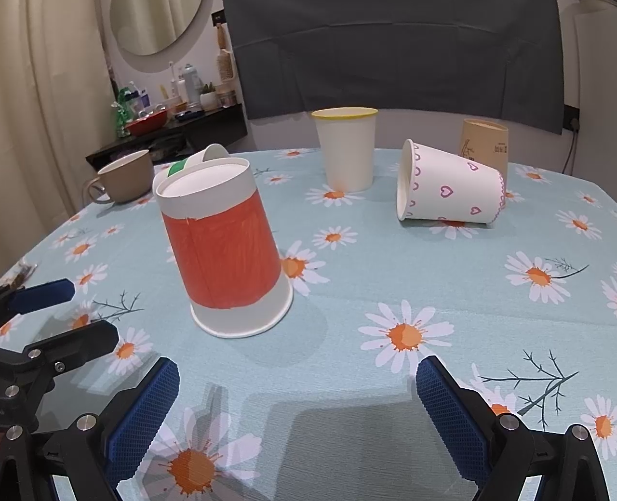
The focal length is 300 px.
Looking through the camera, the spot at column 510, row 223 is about 25 cm away.
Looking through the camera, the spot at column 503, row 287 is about 18 cm away.
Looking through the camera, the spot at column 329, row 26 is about 76 cm away.
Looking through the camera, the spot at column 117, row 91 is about 105 cm away.
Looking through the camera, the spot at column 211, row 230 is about 14 cm away.
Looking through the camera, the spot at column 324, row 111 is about 32 cm away.
